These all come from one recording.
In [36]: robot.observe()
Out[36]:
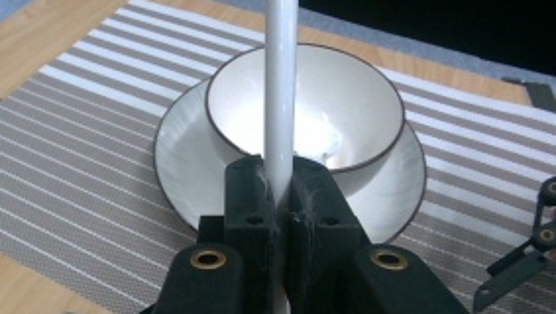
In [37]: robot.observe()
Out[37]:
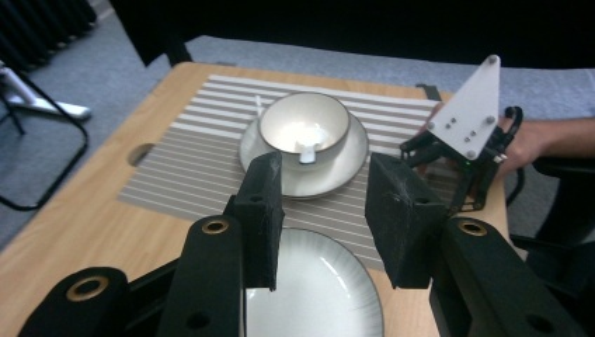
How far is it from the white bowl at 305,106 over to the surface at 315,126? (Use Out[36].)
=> 1.6 centimeters
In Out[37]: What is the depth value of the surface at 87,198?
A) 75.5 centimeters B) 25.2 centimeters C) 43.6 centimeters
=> C) 43.6 centimeters
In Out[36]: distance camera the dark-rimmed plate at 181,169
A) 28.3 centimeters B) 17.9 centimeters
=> A) 28.3 centimeters
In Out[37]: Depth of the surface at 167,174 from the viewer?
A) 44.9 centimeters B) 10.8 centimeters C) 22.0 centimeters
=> A) 44.9 centimeters
